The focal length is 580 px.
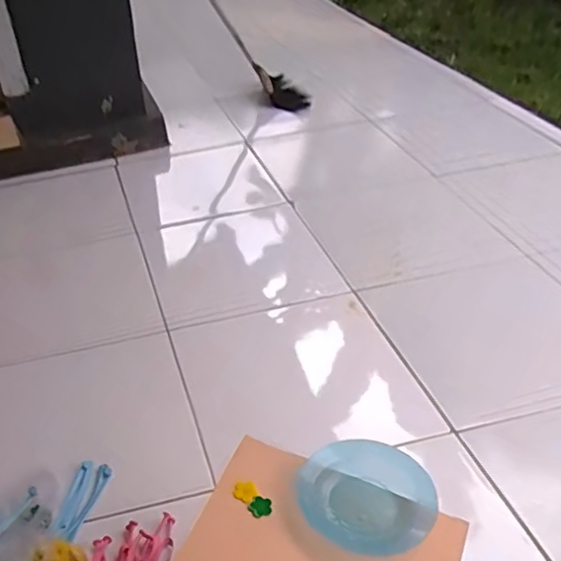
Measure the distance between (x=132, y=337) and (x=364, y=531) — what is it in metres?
0.676

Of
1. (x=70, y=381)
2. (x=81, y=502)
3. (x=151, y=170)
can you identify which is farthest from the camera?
(x=151, y=170)

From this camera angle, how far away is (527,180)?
5.073ft

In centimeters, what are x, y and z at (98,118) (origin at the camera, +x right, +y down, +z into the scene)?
(-49.9, -42.9, 162.4)

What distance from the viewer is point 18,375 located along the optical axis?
3.339 ft

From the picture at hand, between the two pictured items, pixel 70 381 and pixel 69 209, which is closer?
pixel 70 381

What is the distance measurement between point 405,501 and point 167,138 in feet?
4.553

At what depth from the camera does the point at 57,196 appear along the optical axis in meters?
1.529

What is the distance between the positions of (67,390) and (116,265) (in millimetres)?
555

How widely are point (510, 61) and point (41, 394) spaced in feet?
7.846

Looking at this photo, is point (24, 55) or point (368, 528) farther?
point (24, 55)

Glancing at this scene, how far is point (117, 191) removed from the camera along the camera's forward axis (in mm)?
1559

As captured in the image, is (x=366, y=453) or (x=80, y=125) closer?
(x=366, y=453)

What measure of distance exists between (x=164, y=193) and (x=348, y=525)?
145.3 centimetres

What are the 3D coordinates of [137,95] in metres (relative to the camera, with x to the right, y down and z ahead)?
(-0.394, -0.487, 1.649)

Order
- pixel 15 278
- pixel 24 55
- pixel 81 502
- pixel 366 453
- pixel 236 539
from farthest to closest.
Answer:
pixel 24 55 > pixel 15 278 > pixel 81 502 > pixel 366 453 > pixel 236 539

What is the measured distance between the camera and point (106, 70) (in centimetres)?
158.8

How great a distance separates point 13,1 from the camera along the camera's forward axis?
142.9 centimetres

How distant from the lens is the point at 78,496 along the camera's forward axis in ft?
2.604

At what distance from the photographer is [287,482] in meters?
0.594

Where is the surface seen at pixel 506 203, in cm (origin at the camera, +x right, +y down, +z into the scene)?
(49.4, -15.6, 145.3)

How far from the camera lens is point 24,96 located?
1516mm

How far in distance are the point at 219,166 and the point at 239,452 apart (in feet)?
4.895
